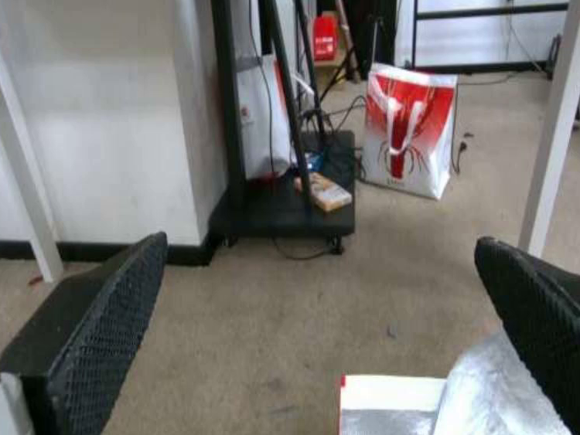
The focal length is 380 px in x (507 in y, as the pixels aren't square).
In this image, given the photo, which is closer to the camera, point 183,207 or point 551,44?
point 183,207

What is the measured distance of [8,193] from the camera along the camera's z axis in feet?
3.496

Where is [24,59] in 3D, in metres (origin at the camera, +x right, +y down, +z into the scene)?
(-0.651, -0.292, 0.912)

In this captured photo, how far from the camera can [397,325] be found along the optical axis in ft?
2.712

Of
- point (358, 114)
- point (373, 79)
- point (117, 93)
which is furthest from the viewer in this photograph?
point (358, 114)

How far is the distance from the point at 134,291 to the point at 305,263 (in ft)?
3.094

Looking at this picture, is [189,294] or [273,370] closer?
[273,370]

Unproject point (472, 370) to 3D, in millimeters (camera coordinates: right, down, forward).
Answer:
(155, 97, 314)

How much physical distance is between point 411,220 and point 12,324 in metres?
1.114

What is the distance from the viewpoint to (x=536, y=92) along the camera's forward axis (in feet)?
7.292

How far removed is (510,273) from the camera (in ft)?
0.336

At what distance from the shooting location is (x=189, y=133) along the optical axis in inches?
37.42

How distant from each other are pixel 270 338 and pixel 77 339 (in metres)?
0.768

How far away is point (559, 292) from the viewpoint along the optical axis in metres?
0.087

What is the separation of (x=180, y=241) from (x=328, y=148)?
629 millimetres

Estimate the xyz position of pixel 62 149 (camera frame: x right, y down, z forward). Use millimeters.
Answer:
(-603, -135, 985)

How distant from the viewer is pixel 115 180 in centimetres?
99.5

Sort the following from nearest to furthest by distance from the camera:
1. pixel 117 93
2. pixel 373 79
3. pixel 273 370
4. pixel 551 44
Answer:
1. pixel 273 370
2. pixel 117 93
3. pixel 373 79
4. pixel 551 44

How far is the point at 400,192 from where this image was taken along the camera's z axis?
1315 millimetres

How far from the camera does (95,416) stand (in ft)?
0.249

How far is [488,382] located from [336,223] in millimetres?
697

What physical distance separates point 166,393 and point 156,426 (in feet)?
0.194

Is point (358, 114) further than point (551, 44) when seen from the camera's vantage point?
No
